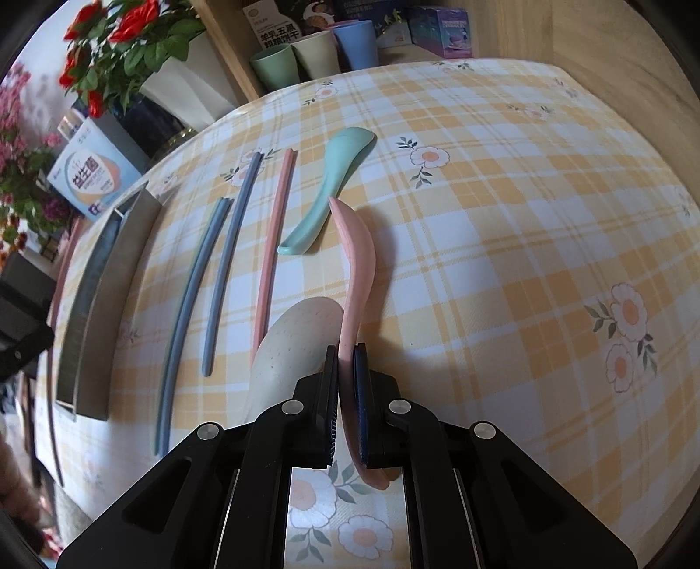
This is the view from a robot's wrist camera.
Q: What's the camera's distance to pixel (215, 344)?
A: Approximately 157 mm.
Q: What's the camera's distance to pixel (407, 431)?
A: Approximately 67 mm.
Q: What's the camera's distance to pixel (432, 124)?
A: Approximately 202 mm.
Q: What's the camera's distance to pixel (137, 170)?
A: Approximately 444 mm.
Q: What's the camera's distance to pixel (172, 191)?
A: Approximately 291 mm.
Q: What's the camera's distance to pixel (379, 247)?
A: Approximately 153 mm.
